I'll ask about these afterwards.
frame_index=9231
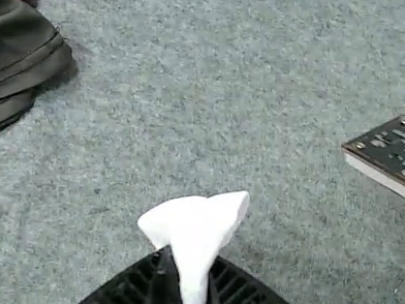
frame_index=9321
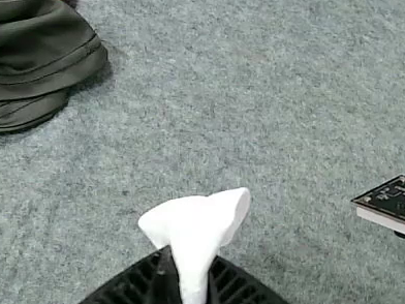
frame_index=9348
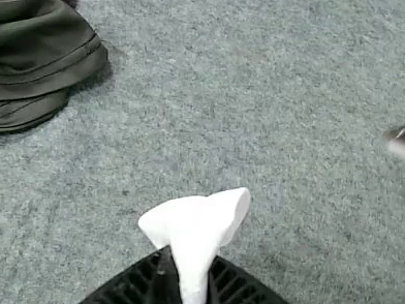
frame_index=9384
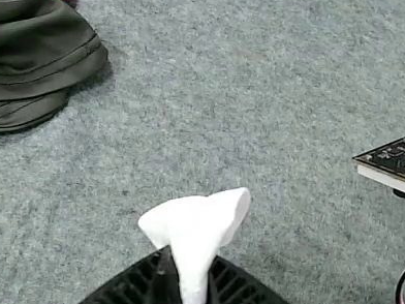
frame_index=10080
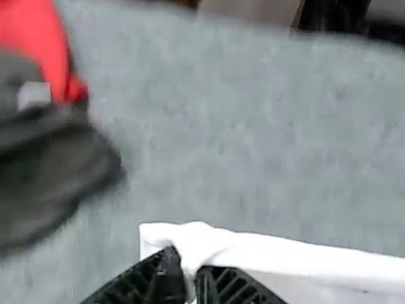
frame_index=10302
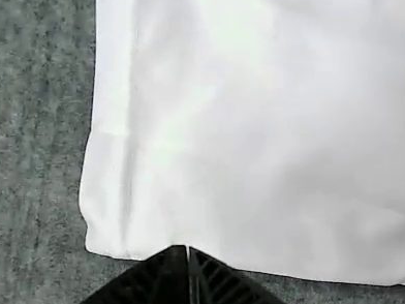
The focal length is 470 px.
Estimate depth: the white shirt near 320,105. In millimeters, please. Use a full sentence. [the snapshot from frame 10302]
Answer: From the lens, the white shirt near 320,105 is about 207 millimeters away.
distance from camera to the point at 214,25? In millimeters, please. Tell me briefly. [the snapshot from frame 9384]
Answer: The depth of the point at 214,25 is 384 millimeters.
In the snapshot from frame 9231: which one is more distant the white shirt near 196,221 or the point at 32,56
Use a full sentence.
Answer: Of the white shirt near 196,221 and the point at 32,56, the more remote from the camera is the point at 32,56.
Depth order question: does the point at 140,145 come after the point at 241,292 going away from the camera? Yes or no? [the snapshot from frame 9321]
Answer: yes
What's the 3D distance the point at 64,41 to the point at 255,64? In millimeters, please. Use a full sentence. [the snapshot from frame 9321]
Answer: The real-world distance between the point at 64,41 and the point at 255,64 is approximately 145 millimeters.
